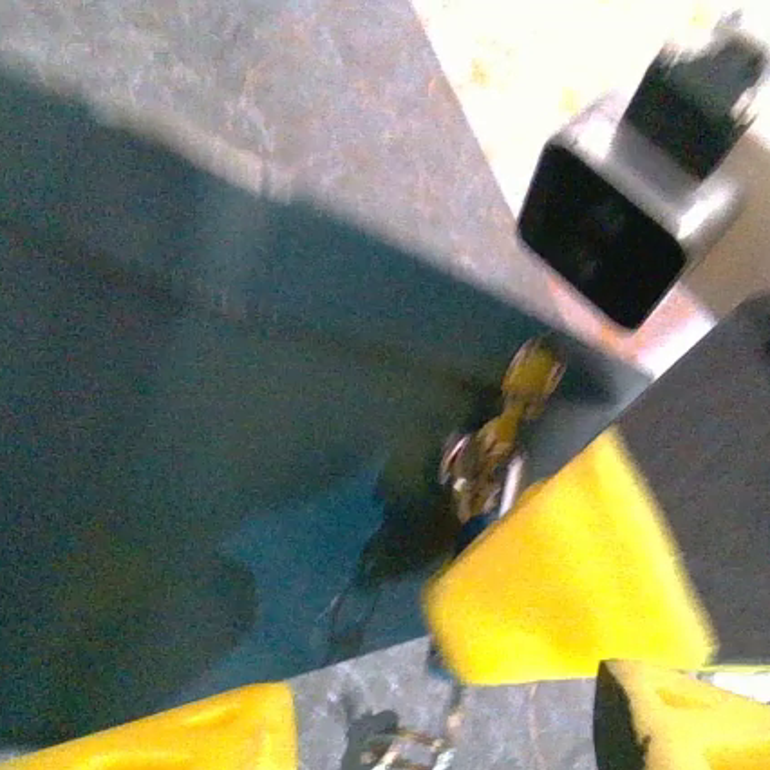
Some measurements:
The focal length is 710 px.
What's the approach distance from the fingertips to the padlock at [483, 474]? It's 2.1 inches.
